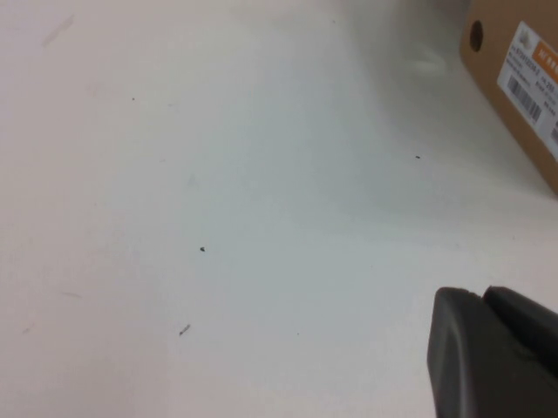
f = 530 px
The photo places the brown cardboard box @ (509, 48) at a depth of 15.7in.
